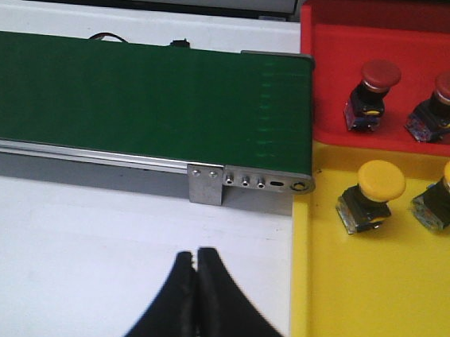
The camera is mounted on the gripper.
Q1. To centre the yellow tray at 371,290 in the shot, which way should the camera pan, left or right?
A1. Right.

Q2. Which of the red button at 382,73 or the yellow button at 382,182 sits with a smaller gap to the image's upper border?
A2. The red button.

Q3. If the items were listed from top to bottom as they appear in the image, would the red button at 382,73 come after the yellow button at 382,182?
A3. No.

